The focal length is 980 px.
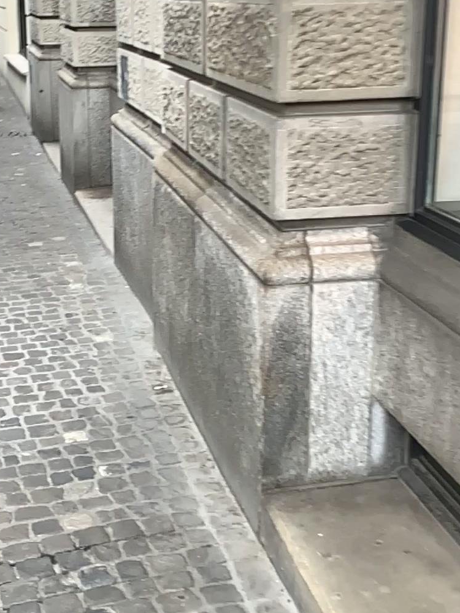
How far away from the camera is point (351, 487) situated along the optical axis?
2.82m

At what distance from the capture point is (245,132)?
2.88 m

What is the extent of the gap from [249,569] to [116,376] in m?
1.52

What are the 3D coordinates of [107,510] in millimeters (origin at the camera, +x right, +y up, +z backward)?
(-380, -627, -3045)

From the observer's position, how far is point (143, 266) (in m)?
4.50

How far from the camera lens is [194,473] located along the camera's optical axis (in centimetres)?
328

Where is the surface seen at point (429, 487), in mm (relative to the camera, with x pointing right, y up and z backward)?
(524, -475, -2686)

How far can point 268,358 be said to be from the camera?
2816 mm

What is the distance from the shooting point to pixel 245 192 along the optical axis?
116 inches

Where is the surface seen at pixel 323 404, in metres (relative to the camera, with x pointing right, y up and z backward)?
(0.26, -0.27, -2.75)

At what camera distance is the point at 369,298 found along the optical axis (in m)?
2.69

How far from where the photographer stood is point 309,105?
8.47 ft

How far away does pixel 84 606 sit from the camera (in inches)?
99.7
